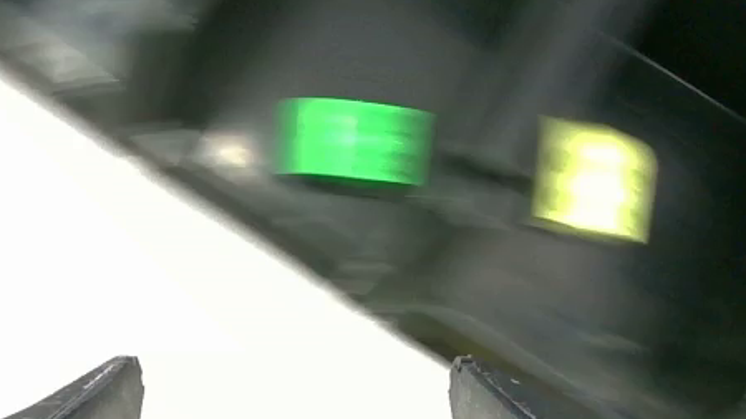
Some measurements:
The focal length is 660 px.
Prompt: In the photo, is the green brick near (352, 143) right or left of the lime brick near (592, 181)?
A) right
B) left
Response: B)

Prompt: Compared with 0.02 m, is the green brick near (352, 143) wider?
A) No
B) Yes
Response: B)

